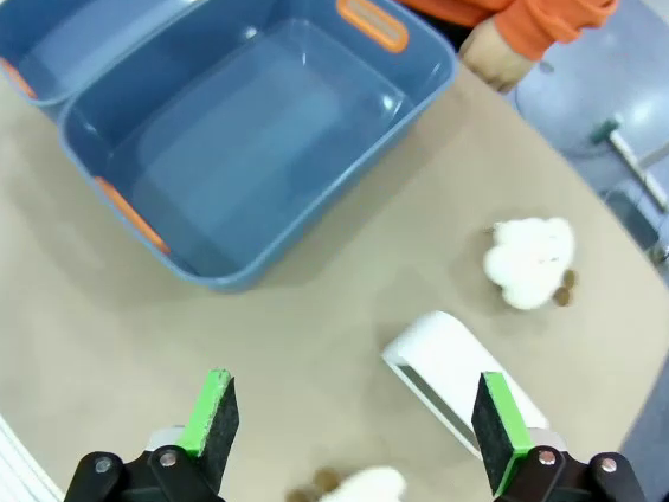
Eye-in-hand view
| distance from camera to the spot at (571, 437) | 35 centimetres |
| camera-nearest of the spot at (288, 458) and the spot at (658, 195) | The spot at (288, 458) |
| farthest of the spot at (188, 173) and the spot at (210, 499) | The spot at (188, 173) |
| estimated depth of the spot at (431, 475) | 33 centimetres |
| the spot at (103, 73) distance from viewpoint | 28 centimetres |
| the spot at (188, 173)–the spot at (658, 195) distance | 198 centimetres |
